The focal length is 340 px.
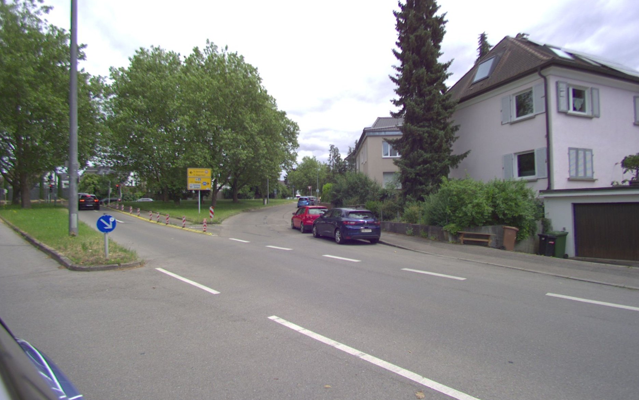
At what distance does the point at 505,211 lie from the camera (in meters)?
12.9

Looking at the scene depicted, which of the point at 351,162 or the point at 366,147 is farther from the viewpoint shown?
the point at 351,162

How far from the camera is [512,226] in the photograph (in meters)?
13.1

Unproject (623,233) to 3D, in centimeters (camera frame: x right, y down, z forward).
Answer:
(1125, 120, 1264)

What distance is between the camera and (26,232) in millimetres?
13066

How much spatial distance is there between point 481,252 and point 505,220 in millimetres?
3083

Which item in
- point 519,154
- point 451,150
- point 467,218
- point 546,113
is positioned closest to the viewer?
point 467,218

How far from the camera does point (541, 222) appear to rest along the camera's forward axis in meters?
13.9

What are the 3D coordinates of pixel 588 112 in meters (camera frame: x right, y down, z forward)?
(12.38, -3.91, 15.74)

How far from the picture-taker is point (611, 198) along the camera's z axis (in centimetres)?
1270

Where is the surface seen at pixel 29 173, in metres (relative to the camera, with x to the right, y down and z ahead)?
(-25.59, -2.24, 29.77)

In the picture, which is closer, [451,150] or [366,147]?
[451,150]

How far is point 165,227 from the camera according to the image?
21230mm

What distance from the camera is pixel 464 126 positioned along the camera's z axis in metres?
19.3

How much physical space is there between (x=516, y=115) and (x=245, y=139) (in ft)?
89.3

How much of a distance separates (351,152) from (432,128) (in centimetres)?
2990

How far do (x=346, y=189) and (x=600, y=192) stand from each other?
13.7 m

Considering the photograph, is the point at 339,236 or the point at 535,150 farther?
the point at 535,150

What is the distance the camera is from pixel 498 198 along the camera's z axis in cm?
1318

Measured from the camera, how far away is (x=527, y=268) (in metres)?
8.69

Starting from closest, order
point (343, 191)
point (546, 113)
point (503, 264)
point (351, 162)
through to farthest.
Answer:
point (503, 264), point (546, 113), point (343, 191), point (351, 162)

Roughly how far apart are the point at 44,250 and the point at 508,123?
18953 millimetres

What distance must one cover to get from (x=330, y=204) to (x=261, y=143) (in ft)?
44.5
